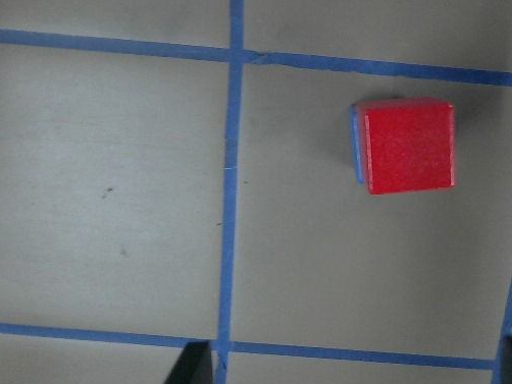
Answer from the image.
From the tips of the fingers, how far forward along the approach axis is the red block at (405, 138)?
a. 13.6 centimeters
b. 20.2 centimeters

a

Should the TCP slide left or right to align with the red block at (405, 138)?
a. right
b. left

a

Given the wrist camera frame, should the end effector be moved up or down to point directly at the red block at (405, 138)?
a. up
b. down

a

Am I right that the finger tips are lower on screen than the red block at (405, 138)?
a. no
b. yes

b

